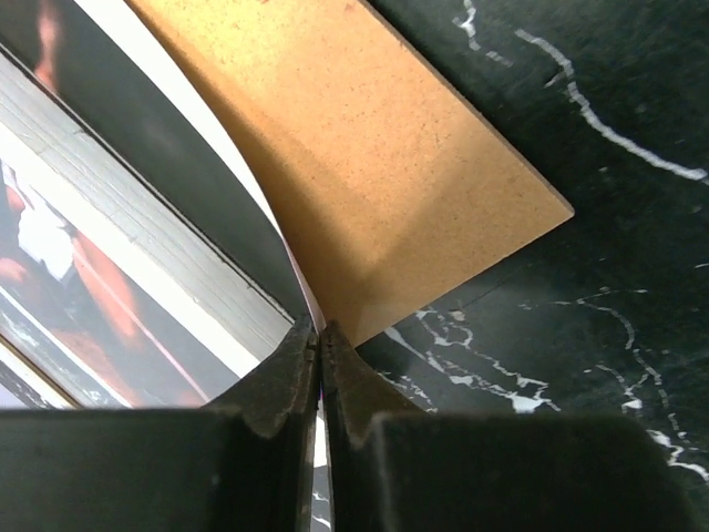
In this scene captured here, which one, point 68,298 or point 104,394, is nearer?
point 68,298

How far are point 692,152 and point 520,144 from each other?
1.21 inches

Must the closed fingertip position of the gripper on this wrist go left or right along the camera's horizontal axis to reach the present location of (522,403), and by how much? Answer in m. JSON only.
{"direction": "right", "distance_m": 0.064}

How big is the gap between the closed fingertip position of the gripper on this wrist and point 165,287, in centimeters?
6.0

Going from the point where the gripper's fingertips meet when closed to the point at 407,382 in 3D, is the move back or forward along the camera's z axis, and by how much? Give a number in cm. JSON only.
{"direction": "forward", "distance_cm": 2.5}

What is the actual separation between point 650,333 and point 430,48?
0.277ft

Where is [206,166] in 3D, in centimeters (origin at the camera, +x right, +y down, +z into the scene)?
(-4.6, -3.0, 14.5)

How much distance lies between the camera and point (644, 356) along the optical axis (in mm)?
122

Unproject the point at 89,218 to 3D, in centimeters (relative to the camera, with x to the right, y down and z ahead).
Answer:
(-9.4, -1.7, 16.3)

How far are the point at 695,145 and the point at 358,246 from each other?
0.077 metres

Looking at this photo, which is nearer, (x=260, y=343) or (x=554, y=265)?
(x=554, y=265)

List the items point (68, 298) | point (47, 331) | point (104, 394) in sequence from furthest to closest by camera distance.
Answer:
point (104, 394) > point (47, 331) > point (68, 298)

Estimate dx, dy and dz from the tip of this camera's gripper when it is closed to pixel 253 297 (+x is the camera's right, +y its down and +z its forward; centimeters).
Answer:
(-2.4, -0.8, 1.7)

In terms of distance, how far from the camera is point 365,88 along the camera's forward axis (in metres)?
0.107

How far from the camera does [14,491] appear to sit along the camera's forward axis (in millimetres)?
29

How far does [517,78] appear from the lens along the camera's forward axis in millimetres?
98

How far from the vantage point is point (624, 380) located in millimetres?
130

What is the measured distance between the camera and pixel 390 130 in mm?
110

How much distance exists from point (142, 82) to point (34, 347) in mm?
292

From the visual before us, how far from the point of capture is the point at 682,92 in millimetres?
87

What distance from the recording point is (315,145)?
121 millimetres

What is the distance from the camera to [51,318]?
286 millimetres

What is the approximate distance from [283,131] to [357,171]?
0.072 ft

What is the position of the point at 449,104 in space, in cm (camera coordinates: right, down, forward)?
(2.0, -3.4, 10.2)

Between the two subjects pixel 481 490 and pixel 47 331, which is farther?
pixel 47 331

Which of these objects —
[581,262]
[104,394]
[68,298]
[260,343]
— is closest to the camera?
[581,262]

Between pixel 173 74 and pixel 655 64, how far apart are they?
0.111 metres
